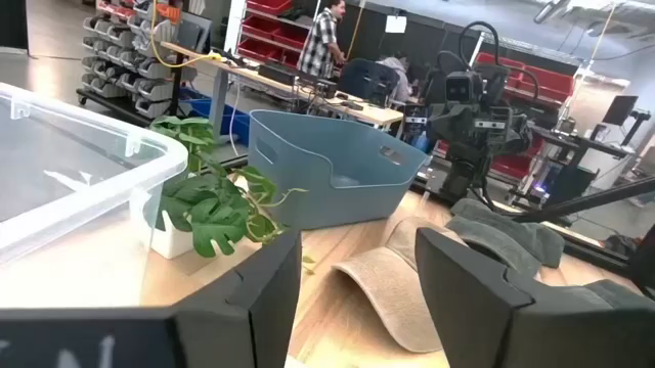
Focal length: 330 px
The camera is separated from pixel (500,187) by 14 feet.
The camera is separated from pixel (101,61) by 10 feet.
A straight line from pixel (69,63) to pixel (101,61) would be 5 feet long.
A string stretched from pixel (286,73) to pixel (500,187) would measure 10 feet.
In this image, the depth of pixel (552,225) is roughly 2 feet.
